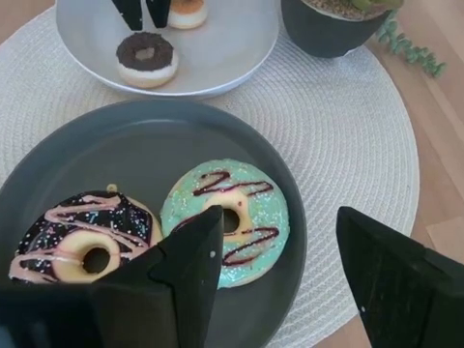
If the gripper ignored the item closer to the image's bottom edge, which of the green-iced donut at (225, 183) or the dark mini donut at (141, 42) would it pick?
(A) the green-iced donut
(B) the dark mini donut
=> (B)
If this photo were printed on thin paper and held up to a light, would the dark mini donut at (141, 42) look to the left or right of the green-iced donut at (225, 183) when seen from the back?
(A) right
(B) left
=> (A)
To help someone find the green-iced donut at (225, 183), should I tell them to look left of the dark mini donut at (141, 42) in the image?
(A) no
(B) yes
=> (A)
Would the chocolate donut at (98, 220) have to move leftward in the picture to reach its centre?
(A) yes
(B) no
=> (B)
